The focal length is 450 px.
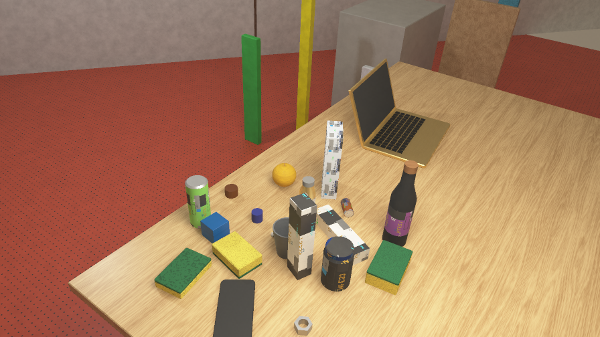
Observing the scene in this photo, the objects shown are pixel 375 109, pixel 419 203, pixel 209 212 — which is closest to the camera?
pixel 209 212

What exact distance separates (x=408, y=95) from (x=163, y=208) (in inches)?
50.72

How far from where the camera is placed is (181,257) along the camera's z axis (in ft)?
3.30

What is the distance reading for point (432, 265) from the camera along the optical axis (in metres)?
1.05

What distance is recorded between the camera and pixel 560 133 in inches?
62.65

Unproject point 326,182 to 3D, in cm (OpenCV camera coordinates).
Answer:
(7.1, 3.9, 120.4)

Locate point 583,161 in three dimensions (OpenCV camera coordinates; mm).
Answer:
(919, -23, 1448)

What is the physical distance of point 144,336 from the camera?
87.0 cm

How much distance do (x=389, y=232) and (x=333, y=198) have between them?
8.36 inches

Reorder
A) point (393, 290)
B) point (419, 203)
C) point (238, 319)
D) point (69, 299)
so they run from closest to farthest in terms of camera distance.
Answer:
point (238, 319) < point (393, 290) < point (419, 203) < point (69, 299)

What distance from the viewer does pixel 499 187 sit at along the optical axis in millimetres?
1314

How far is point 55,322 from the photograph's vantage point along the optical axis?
1669 millimetres

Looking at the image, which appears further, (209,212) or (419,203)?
(419,203)

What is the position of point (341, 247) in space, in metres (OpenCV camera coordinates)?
(0.086, 0.164, 0.933)

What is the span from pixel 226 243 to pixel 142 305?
0.717 ft

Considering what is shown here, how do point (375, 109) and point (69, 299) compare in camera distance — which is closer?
point (375, 109)

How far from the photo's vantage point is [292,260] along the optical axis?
0.99m

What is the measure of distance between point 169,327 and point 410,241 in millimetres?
595

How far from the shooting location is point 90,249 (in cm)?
197.4

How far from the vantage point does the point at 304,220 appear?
0.90 m

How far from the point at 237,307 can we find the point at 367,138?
75.8 cm

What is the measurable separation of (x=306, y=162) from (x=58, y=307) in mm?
1153

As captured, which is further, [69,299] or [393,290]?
[69,299]
